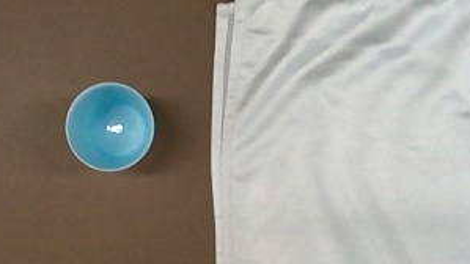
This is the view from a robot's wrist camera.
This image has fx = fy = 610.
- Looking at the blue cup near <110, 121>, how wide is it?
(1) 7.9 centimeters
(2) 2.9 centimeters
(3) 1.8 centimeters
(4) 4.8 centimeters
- (1) 7.9 centimeters
